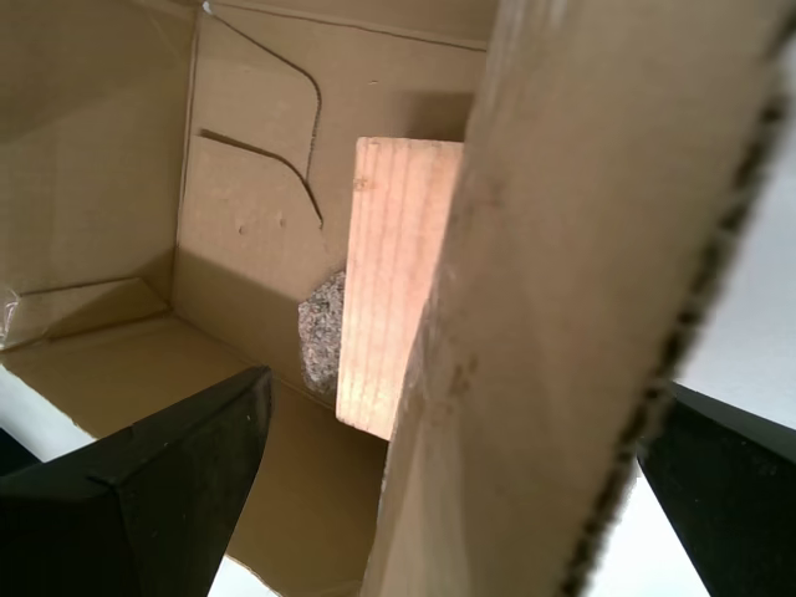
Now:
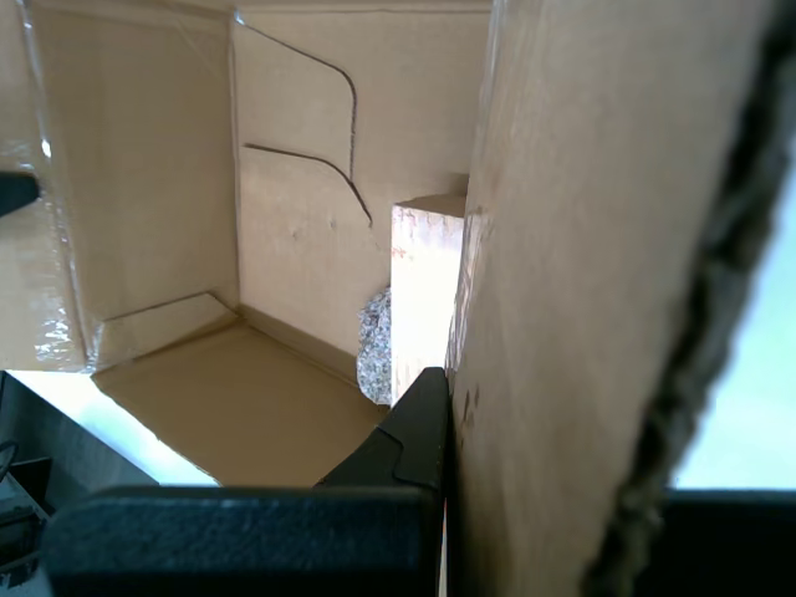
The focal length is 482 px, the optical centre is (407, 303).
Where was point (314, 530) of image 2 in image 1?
on the gripper
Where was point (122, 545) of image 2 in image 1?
on the gripper
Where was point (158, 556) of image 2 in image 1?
on the gripper
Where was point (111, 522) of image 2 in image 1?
on the gripper
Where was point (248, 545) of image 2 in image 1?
on the gripper
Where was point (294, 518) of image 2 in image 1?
on the gripper
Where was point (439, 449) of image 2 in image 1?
on the gripper
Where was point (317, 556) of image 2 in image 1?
on the gripper
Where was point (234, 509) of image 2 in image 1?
on the gripper
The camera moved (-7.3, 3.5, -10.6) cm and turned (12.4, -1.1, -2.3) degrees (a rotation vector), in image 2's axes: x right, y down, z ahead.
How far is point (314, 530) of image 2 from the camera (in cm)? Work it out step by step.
Match in image 1: it moves with the camera, so can't triangulate
Depth ≈ 3.4 cm
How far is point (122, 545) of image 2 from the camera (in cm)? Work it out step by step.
Match in image 1: it moves with the camera, so can't triangulate
Depth ≈ 3.4 cm
